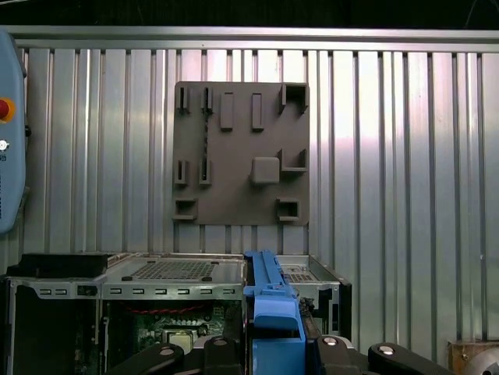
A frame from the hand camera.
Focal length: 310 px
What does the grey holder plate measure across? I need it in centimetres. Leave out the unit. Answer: 19.9
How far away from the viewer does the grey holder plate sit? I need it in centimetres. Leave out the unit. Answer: 46.4
